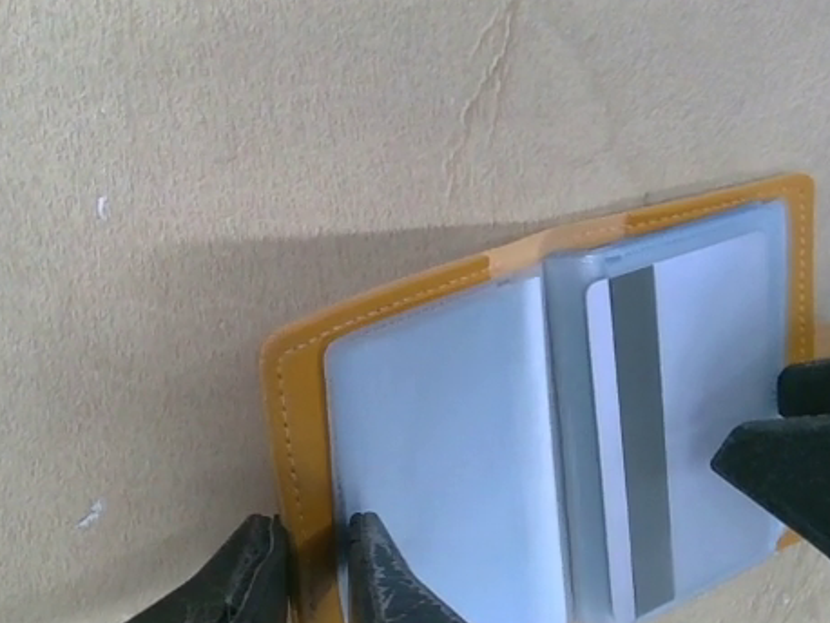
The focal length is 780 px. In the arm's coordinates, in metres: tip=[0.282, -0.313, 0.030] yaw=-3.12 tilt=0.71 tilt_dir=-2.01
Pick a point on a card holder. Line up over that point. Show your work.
Card holder: at (513, 303)
Spot straight below the gripper: (298, 511)
Error right in the picture ≈ 0.048 m
Error up in the picture ≈ 0.042 m
Picture right, in the arm's axes = (cos(yaw), sin(yaw)) = (cos(-3.12), sin(-3.12)) = (-1.000, -0.022)
Picture up, in the arm's axes = (-sin(yaw), cos(yaw)) = (0.022, -1.000)
Move = error right * picture right + error up * picture up = 0.048 * (-1.000, -0.022) + 0.042 * (0.022, -1.000) = (-0.047, -0.043) m
Target = tip + move = (0.282, -0.313) + (-0.047, -0.043) = (0.235, -0.356) m
Distance to move = sqrt((-0.047)^2 + (-0.043)^2) = 0.064 m
Lined up to begin with (within 0.02 m)? 0.064 >= 0.02, so no
